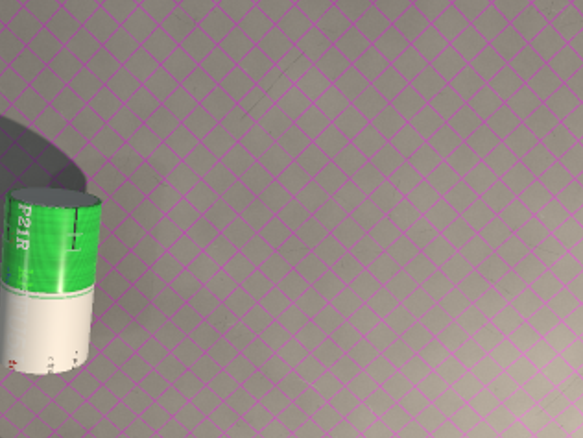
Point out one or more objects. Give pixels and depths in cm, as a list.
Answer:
- battery (47,279): 22.2 cm

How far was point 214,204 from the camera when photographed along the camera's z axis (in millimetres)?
251

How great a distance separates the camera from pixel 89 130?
0.244 meters

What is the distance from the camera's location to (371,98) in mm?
244

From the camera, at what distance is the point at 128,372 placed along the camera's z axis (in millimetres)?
264

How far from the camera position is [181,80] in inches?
9.49

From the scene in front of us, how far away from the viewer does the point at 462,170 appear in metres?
0.250

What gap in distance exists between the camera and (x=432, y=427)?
0.892ft
